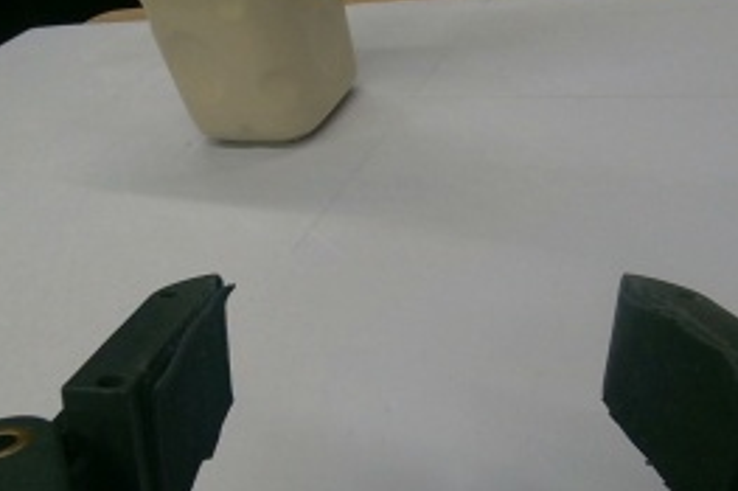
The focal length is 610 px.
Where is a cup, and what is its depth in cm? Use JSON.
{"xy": [256, 49], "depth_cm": 28.4}
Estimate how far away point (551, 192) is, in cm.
24.8
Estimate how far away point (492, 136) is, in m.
0.288
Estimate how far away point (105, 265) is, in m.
0.282
